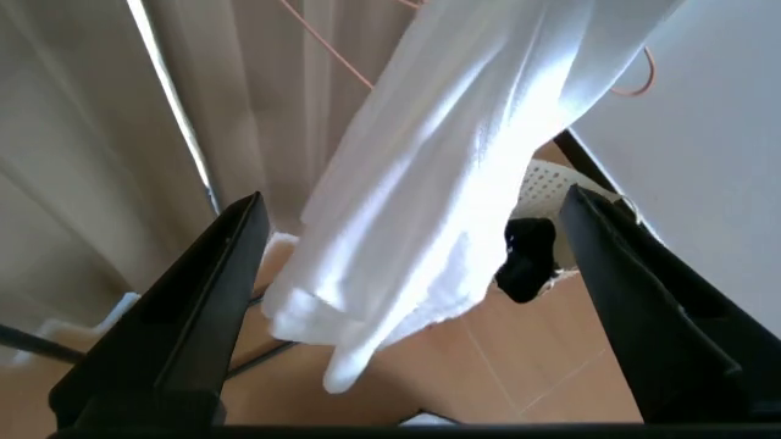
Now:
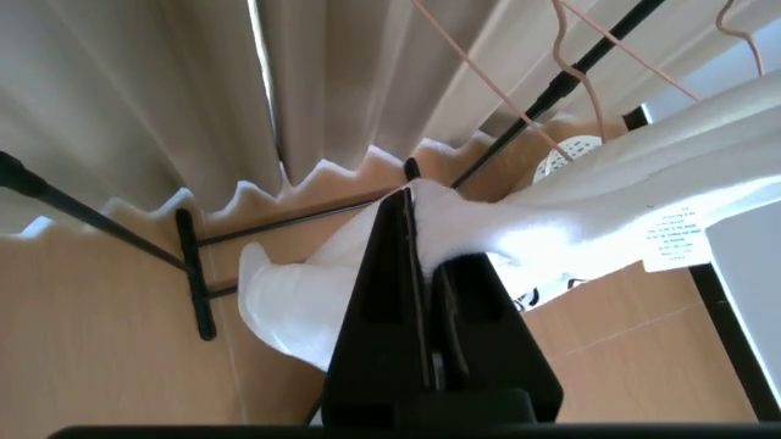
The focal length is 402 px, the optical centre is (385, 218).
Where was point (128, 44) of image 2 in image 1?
[36, 146]
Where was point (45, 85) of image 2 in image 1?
out of view
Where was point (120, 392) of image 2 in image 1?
out of view
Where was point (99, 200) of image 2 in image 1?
[33, 325]
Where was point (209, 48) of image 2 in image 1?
[128, 137]
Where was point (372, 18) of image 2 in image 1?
[290, 81]
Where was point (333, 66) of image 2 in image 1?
[263, 136]
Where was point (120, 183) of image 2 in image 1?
[54, 301]
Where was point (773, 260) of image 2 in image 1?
[722, 237]
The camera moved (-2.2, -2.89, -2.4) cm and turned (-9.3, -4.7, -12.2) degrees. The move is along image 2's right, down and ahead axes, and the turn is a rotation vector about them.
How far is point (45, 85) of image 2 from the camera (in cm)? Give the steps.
In image 1: out of view, so can't triangulate
Depth ≈ 60.5 cm
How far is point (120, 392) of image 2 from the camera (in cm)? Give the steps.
In image 1: out of view, so can't triangulate
Depth ≈ 105.3 cm
